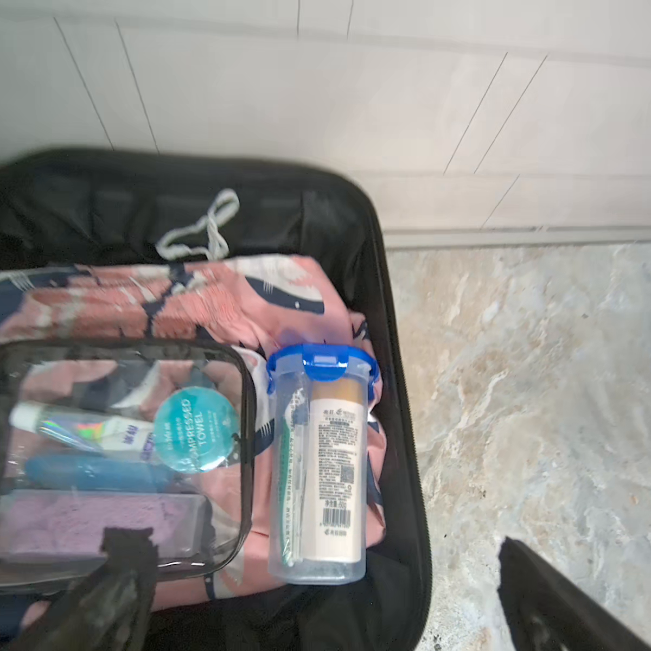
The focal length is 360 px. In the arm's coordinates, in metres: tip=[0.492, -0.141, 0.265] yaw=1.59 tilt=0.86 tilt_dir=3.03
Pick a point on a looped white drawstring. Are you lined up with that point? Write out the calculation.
Looped white drawstring: pixel (222, 211)
Spot straight below the gripper: (289, 521)
Gap right in the image ≈ -0.068 m
Gap up in the image ≈ 0.236 m
Image right, in the arm's axes = (cos(yaw), sin(yaw)) = (cos(1.59), sin(1.59)) = (-0.019, 1.000)
Image up, in the arm's axes = (-sin(yaw), cos(yaw)) = (-1.000, -0.019)
Move = gap right · image right + gap up · image up = -0.068 · (-0.019, 1.000) + 0.236 · (-1.000, -0.019) = (-0.235, -0.072) m
Target = tip + move = (0.492, -0.141) + (-0.235, -0.072) = (0.257, -0.213) m
Distance to move = √((-0.235)² + (-0.072)²) = 0.246 m
Lined up (within 0.02 m)? 0.246 ≥ 0.02, so no
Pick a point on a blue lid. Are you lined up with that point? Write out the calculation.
Blue lid: pixel (327, 358)
Spot straight below the gripper: (289, 521)
Gap right in the image ≈ 0.021 m
Gap up in the image ≈ 0.100 m
Image right, in the arm's axes = (cos(yaw), sin(yaw)) = (cos(1.59), sin(1.59)) = (-0.019, 1.000)
Image up, in the arm's axes = (-sin(yaw), cos(yaw)) = (-1.000, -0.019)
Move = gap right · image right + gap up · image up = 0.021 · (-0.019, 1.000) + 0.100 · (-1.000, -0.019) = (-0.100, 0.019) m
Target = tip + move = (0.492, -0.141) + (-0.100, 0.019) = (0.392, -0.122) m
Distance to move = √((-0.100)² + 0.019²) = 0.102 m
Lined up (within 0.02 m)? 0.102 ≥ 0.02, so no
